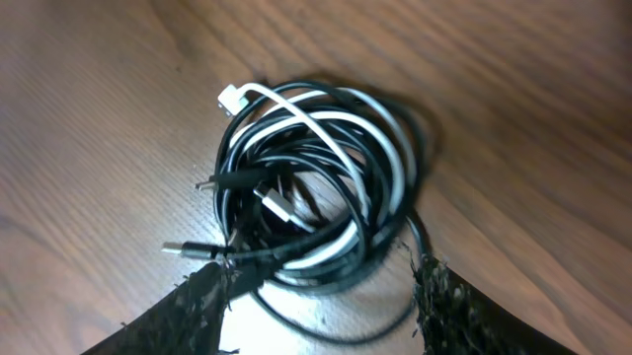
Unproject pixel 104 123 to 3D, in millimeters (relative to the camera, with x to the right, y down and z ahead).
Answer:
(-143, -36, 218)

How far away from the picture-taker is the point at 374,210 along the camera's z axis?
14.8 cm

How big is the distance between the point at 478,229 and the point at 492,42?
0.295 feet

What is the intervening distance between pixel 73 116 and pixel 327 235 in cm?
20.3

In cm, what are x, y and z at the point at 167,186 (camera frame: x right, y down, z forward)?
(-9.5, 0.7, 20.9)

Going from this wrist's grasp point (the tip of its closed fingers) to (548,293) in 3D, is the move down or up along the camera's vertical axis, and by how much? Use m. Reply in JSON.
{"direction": "down", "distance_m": 0.022}

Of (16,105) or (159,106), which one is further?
(16,105)

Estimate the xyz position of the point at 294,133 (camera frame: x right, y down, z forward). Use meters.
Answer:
(-0.009, -0.021, 0.163)

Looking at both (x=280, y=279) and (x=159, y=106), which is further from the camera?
(x=159, y=106)

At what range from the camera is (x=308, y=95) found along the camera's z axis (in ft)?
0.541

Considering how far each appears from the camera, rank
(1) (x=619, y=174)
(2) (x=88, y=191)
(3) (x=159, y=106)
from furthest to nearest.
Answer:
(2) (x=88, y=191) → (3) (x=159, y=106) → (1) (x=619, y=174)

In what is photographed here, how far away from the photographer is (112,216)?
0.225 metres

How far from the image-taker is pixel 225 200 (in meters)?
0.162

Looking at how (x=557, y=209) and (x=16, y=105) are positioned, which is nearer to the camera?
(x=557, y=209)

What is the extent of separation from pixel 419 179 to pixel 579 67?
8.5cm

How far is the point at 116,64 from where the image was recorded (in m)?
0.211

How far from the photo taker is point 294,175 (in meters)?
0.182

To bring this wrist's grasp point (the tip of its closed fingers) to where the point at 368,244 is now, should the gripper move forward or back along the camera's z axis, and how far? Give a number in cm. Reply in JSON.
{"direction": "forward", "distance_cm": 5.0}

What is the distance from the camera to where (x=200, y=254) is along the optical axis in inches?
6.39

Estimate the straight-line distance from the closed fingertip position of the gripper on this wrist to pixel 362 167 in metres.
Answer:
0.075

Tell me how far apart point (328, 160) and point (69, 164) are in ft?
0.659

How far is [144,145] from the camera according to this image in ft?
0.692

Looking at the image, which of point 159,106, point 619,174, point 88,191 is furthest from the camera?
point 88,191

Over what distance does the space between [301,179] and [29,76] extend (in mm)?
222

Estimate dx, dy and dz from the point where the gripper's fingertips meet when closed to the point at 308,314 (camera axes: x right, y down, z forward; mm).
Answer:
(-2, 47, 95)

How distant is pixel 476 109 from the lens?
154 mm

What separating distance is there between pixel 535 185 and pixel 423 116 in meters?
0.062
